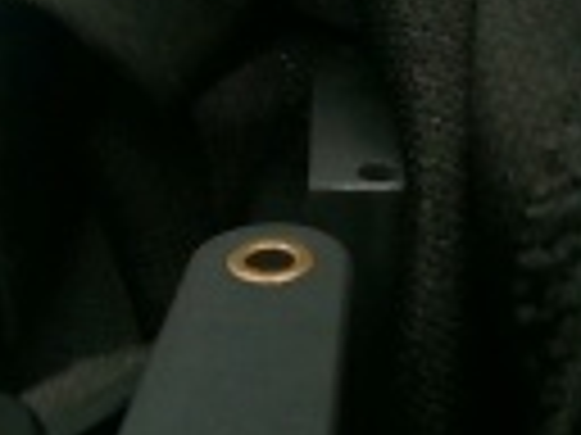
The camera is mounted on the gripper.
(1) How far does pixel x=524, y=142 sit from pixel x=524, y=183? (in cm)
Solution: Somewhere around 0.4 cm.
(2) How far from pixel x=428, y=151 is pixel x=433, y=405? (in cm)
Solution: Straight line: 2.4 cm.
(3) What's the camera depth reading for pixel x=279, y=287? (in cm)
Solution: Pixel x=279, y=287 sits about 7.8 cm away.
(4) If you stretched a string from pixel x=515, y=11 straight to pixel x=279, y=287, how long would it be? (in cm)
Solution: Around 3.7 cm, point to point.
